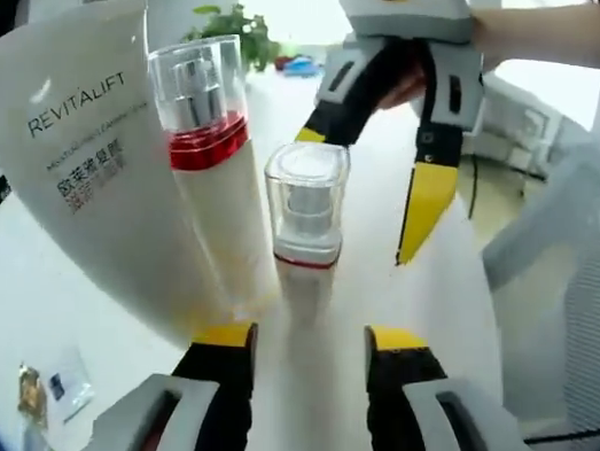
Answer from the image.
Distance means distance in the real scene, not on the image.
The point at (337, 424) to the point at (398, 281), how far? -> 121 mm
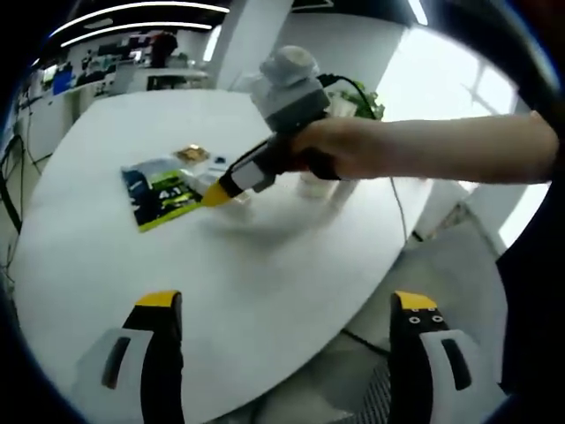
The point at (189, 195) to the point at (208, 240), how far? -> 85 mm
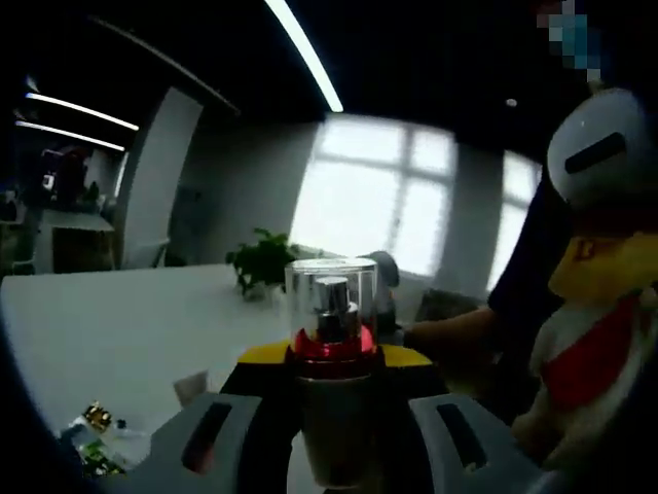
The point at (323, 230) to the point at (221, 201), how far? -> 1613 mm
